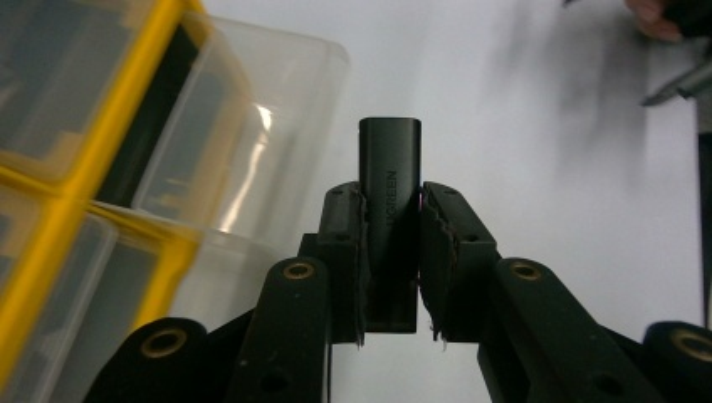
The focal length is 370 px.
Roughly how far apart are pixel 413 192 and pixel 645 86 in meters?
0.320

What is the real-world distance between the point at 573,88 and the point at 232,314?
323 mm

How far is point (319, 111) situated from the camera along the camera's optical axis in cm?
19.5

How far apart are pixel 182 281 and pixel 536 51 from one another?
34.3 cm

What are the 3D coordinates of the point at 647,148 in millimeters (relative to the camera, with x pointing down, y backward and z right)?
(-42, -285, 229)

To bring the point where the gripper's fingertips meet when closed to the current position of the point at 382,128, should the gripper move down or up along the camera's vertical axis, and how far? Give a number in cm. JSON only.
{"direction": "up", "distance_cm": 2.6}

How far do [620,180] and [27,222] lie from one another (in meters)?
0.362

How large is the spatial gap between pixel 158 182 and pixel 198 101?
0.053m

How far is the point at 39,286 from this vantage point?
0.150 metres

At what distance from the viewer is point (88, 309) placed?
187 millimetres

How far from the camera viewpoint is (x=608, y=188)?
0.276 meters

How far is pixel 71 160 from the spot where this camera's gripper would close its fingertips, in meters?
0.145

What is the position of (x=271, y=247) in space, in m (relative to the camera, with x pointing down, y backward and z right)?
(0.032, -0.254, -0.059)

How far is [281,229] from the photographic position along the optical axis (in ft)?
0.891

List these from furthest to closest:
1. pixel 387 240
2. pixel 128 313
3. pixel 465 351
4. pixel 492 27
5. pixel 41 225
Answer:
pixel 492 27 > pixel 465 351 > pixel 128 313 > pixel 41 225 > pixel 387 240

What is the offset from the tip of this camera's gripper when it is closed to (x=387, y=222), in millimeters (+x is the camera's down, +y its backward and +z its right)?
(-2, 20, -2)

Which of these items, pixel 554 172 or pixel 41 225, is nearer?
pixel 41 225

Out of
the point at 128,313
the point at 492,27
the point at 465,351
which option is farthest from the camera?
the point at 492,27

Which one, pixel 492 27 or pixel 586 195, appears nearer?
pixel 586 195

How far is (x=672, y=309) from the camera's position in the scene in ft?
0.815

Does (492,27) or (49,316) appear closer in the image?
(49,316)

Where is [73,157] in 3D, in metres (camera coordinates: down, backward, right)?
(-0.020, -0.160, -0.125)

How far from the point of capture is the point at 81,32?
0.603ft

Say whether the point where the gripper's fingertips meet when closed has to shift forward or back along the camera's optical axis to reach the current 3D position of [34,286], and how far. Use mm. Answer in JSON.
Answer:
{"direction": "forward", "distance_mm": 35}

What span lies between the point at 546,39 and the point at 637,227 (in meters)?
0.175

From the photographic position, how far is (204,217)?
26.5 cm

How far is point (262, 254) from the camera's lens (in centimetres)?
26.6
